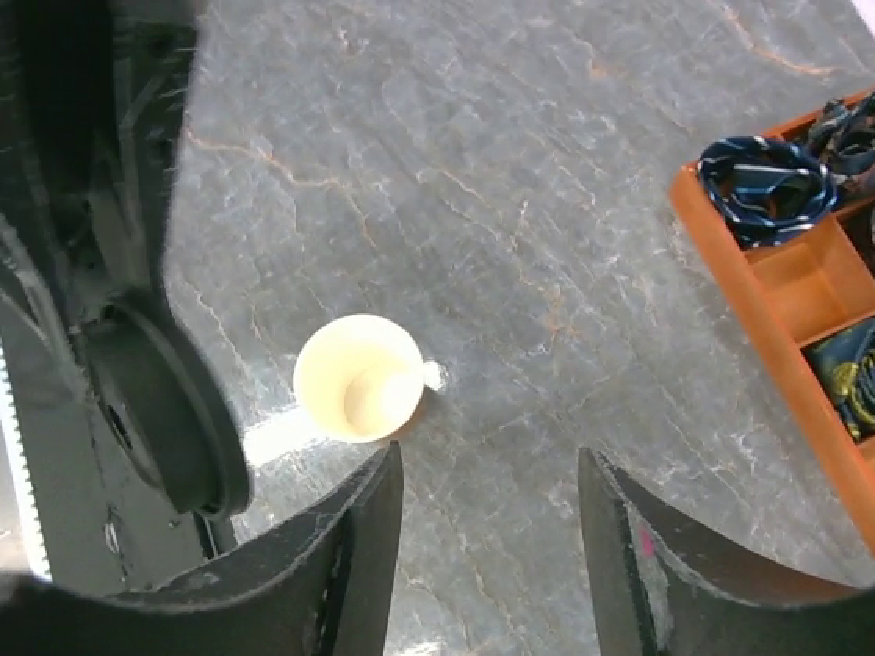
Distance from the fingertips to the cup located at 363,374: 35.9 centimetres.
